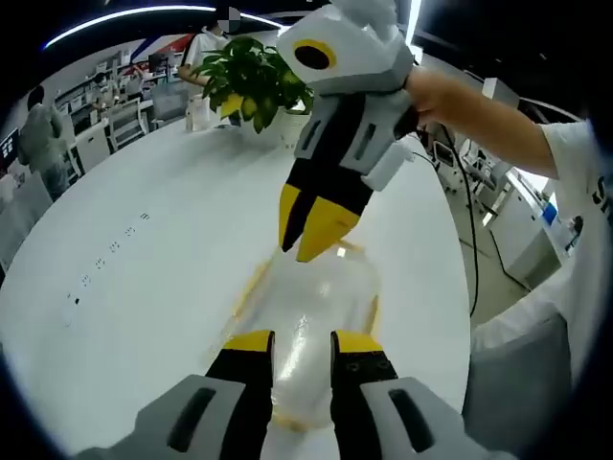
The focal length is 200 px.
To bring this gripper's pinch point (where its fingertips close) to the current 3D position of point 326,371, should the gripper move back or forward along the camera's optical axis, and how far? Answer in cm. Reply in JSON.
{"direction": "forward", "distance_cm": 5.8}

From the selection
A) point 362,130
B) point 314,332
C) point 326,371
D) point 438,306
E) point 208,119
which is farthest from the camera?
point 208,119

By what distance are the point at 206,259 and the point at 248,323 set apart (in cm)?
11.1

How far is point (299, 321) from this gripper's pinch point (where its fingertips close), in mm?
106

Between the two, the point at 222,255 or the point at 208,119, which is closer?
the point at 222,255

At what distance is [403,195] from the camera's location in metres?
0.45

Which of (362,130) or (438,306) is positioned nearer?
(362,130)

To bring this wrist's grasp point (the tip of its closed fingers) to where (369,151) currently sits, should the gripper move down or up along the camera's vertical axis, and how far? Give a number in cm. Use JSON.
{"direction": "up", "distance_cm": 9.8}

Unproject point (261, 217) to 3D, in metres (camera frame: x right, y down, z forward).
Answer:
(-0.071, -0.033, 0.330)

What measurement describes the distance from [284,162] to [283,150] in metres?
0.07

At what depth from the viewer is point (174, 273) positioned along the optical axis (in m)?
0.23

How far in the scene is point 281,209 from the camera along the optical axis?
0.497ft

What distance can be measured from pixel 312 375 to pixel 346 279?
5.30 inches

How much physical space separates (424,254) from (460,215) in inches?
98.50

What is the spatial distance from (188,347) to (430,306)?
12.87 inches

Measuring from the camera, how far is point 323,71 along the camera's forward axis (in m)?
0.10

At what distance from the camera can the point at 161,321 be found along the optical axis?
0.610ft

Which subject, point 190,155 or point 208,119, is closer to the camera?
point 190,155

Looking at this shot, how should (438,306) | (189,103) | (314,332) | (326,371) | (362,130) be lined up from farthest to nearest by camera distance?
(189,103), (438,306), (314,332), (326,371), (362,130)

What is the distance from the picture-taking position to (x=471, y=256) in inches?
61.23

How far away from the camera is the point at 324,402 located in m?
0.16

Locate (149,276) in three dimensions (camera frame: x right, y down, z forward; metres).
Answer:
(-0.217, 0.055, 0.222)

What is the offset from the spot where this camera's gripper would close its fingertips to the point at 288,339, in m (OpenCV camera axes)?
(-0.014, 0.062, 0.079)

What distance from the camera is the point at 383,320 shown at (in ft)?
0.75

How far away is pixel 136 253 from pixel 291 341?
271 mm

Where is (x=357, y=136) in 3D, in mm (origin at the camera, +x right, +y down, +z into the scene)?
(33, -61, 109)

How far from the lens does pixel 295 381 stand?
171 millimetres
